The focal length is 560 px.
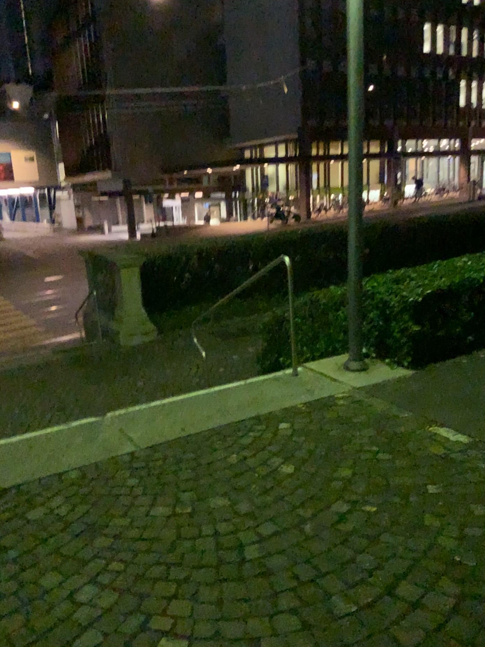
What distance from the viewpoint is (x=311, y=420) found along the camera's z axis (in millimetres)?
3623

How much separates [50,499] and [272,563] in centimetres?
122

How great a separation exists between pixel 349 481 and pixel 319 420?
2.63ft

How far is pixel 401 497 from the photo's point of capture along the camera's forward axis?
2651 millimetres

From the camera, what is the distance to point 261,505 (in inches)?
105

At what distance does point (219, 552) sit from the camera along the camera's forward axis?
232 cm

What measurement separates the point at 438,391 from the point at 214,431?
5.33 ft

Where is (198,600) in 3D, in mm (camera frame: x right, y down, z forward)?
(-161, 1008, 2065)

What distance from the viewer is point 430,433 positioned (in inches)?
130

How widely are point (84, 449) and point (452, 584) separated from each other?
2.16m

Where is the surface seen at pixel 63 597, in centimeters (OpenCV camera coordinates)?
(-67, 103, 212)

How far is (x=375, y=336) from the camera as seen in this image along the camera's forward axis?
4942mm

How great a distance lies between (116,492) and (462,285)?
3.46 m

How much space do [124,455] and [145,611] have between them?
1342 mm

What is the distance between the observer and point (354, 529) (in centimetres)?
243

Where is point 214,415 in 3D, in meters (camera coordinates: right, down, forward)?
(-0.19, 0.62, 3.80)

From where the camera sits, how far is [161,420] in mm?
3759

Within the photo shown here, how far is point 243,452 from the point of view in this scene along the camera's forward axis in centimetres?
324
